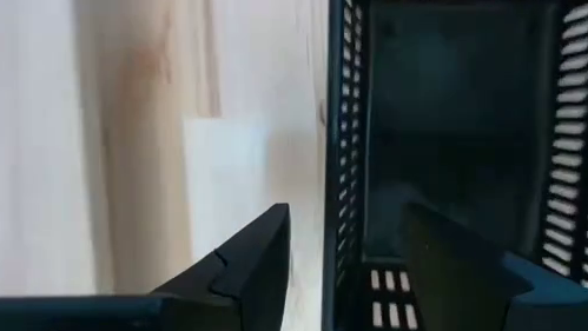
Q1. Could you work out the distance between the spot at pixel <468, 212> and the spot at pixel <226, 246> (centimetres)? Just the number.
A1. 14.3

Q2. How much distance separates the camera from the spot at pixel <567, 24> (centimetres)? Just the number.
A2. 16.0

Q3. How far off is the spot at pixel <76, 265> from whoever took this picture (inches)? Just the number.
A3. 6.9

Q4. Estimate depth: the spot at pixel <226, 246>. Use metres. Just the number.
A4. 0.079

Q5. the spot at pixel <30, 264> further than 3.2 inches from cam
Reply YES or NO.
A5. YES

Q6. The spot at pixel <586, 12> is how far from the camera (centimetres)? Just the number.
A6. 14.8

